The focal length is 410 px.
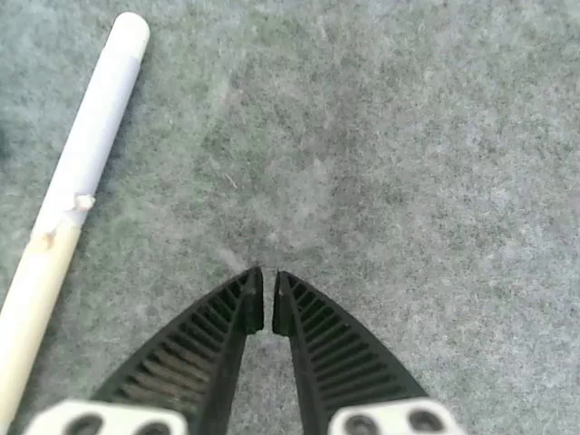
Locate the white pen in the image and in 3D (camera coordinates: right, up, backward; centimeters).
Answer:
[86,173], at (-6.4, 1.3, -12.4)

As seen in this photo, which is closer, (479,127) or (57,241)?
(57,241)

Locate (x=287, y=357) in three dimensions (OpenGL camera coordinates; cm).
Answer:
(-0.4, -4.9, -14.4)

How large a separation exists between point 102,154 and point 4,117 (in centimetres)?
3.4

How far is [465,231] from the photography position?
6.76 inches

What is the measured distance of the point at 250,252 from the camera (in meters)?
0.144

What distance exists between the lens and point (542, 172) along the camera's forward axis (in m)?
0.187

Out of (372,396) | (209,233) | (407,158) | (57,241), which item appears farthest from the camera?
(407,158)

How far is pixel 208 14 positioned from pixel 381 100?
0.074 meters

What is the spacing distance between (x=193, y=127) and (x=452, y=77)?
0.373 feet

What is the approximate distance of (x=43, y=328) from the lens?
0.119 meters

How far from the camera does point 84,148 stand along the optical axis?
124 millimetres

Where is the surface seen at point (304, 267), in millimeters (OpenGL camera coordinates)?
(2, -18, -150)

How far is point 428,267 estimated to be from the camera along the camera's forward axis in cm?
16.5

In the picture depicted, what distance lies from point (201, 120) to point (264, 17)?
0.048 m

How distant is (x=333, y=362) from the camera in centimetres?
9.1

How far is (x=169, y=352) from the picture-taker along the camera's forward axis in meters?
0.092

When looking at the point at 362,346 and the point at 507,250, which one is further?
the point at 507,250
